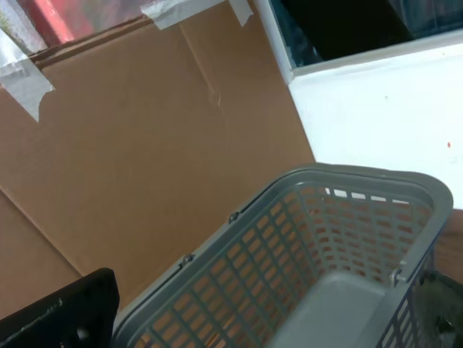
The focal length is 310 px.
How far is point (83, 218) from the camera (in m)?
0.48
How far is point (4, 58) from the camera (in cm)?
40.7
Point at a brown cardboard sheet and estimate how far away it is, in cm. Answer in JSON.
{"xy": [168, 131], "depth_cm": 57.2}
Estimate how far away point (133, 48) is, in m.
0.52
